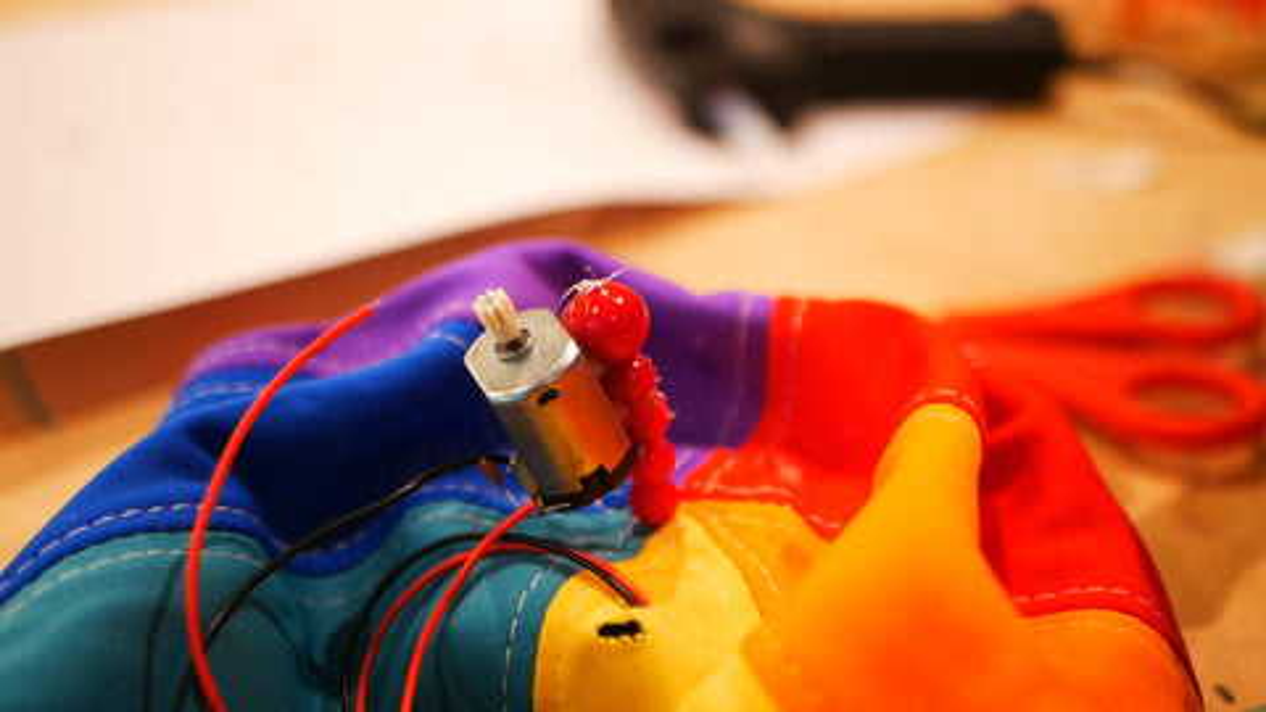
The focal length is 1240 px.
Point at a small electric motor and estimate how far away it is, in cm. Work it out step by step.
Location: (549, 404)
Opposite edges: (489, 291), (597, 499)
Size in the image = sqrt((597 - 489)**2 + (499 - 291)**2) = 234 px
True size ~ 3.3 cm
Depth = focal length * true size / size in the image = 1240 * 3.3 / 234 = 17.5 cm
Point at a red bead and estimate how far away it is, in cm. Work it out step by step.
Location: (607, 320)
Opposite edges: (573, 299), (642, 344)
Size in the image = sqrt((642 - 573)**2 + (344 - 299)**2) = 82 px
True size ~ 1.2 cm
Depth = focal length * true size / size in the image = 1240 * 1.2 / 82 = 18.1 cm
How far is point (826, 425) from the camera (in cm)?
21.8
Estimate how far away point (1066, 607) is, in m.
0.186
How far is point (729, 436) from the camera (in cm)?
22.7
